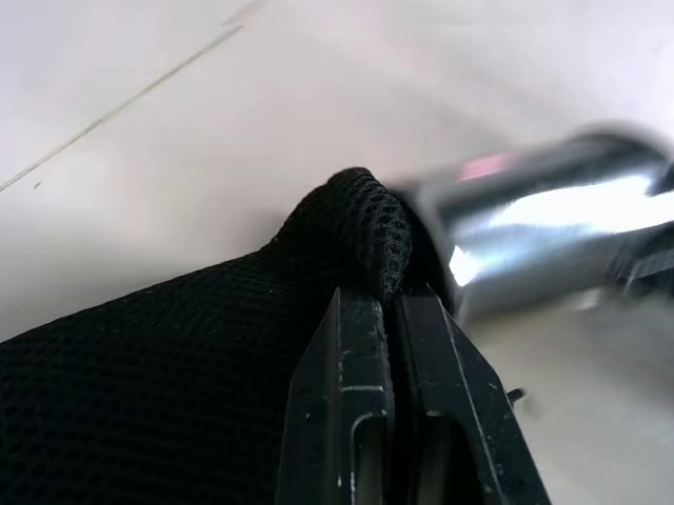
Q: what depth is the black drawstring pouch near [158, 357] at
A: 10.1 cm
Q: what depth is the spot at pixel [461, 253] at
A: 9.3 cm
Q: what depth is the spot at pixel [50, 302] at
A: 12.2 cm
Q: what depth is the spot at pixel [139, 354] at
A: 10.2 cm
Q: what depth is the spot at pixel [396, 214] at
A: 9.0 cm
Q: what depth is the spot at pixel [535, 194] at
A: 10.2 cm
